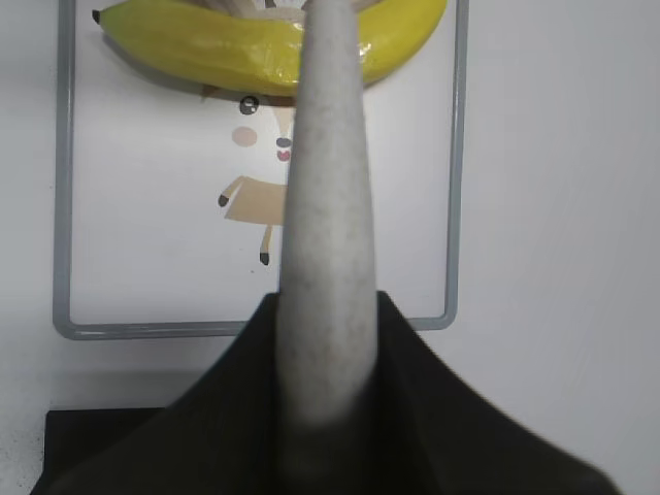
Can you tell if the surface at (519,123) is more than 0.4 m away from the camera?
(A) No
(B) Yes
A
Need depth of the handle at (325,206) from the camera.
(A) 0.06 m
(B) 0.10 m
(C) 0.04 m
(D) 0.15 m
B
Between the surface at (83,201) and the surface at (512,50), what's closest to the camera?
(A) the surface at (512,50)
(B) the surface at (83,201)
B
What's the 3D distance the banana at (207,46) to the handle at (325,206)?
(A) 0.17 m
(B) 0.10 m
A
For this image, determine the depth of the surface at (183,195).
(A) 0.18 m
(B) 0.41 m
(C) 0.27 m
C
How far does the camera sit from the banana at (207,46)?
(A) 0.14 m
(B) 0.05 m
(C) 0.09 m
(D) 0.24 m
D
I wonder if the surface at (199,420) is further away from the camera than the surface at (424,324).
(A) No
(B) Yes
A
